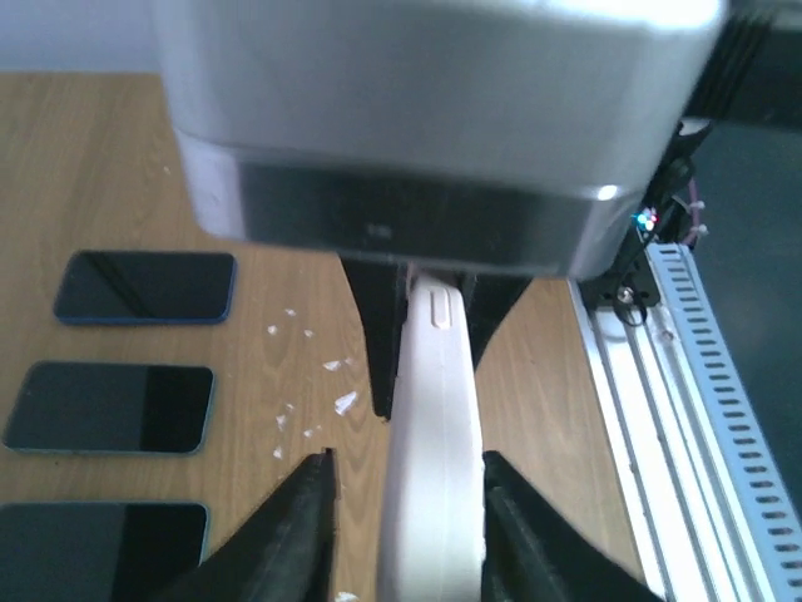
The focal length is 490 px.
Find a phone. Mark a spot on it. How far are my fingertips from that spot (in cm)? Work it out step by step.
Where the fingertips would meet: at (403, 482), depth ≈ 9.5 cm
Phone: at (109, 287), depth ≈ 42.6 cm
Ahead = object depth - fingertip depth = 42.6 - 9.5 = 33.1 cm
Right of the fingertips ≈ -25.3 cm
Down from the fingertips ≈ -5.0 cm
Total distance = sqrt(ahead^2 + right^2 + down^2) = sqrt(33.1^2 + (-25.3)^2 + (-5.0)^2) = 42.0 cm
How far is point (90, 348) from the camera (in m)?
0.406
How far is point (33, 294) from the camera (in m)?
0.428
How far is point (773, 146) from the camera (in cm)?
56.2
